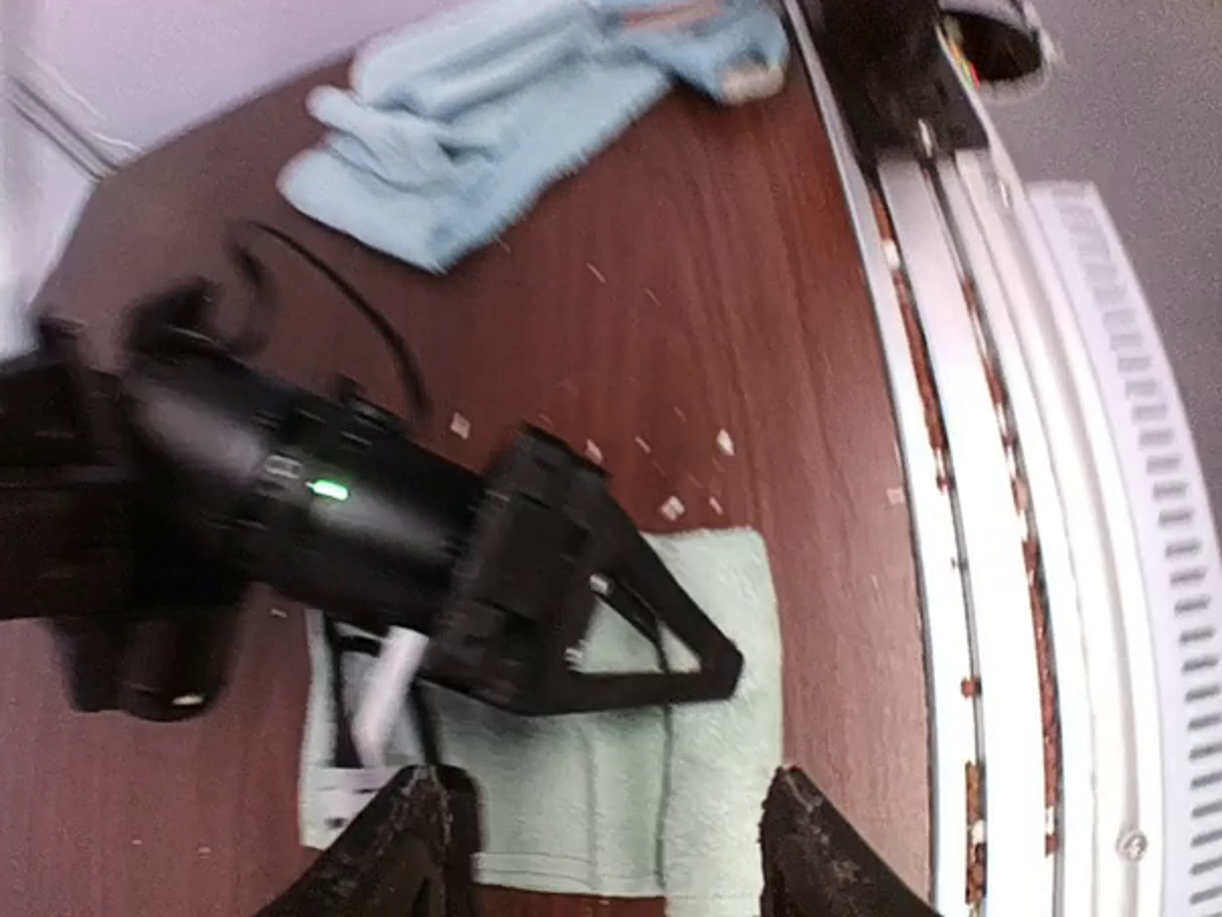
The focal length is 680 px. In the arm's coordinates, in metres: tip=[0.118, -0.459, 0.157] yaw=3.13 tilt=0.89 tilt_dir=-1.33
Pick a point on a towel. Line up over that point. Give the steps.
Towel: pixel (464, 112)
Spot straight below the gripper: (719, 768)
Offset right in the picture: about -0.115 m
Offset up in the picture: about 0.336 m
Picture right, in the arm's axes = (cos(yaw), sin(yaw)) = (cos(3.13), sin(3.13)) = (-1.000, 0.012)
Picture up, in the arm's axes = (-sin(yaw), cos(yaw)) = (-0.012, -1.000)
Move = offset right * picture right + offset up * picture up = -0.115 * (-1.000, 0.012) + 0.336 * (-0.012, -1.000) = (0.111, -0.337) m
Goal = tip + move = (0.118, -0.459) + (0.111, -0.337) = (0.229, -0.796) m
Length of the move = sqrt(0.111^2 + (-0.337)^2) = 0.355 m
Already lined up (within 0.02 m)? 0.355 >= 0.02, so no
